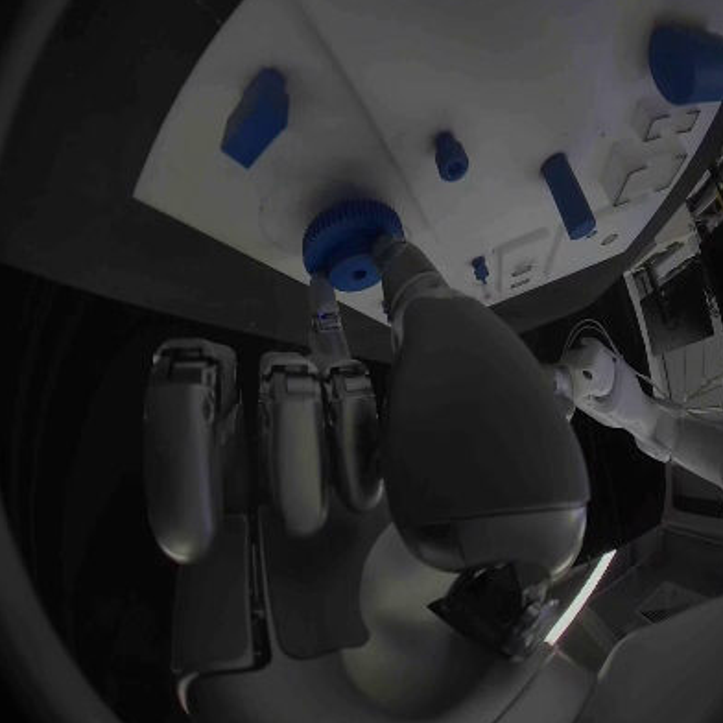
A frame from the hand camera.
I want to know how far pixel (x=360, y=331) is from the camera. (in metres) It's roughly 0.342 m from the lens.
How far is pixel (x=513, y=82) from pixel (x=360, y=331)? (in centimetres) Somewhere around 29.4 cm.
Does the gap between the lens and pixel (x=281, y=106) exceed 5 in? Nope.
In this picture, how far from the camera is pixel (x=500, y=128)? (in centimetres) I'd say 7.8 cm.
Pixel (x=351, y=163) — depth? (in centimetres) Maybe 10.8 cm.
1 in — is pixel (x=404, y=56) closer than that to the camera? Nope.
